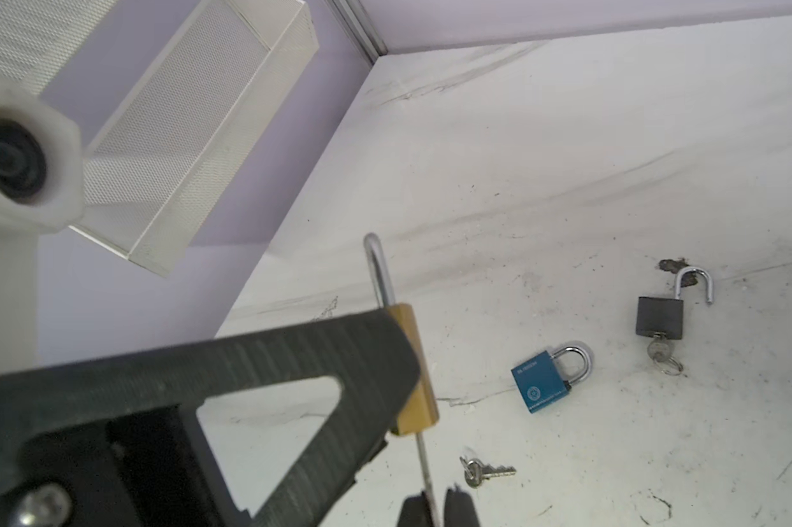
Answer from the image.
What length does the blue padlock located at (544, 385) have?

around 65 mm

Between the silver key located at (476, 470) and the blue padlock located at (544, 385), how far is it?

Estimated: 87 mm.

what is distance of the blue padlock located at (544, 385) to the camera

345 mm.

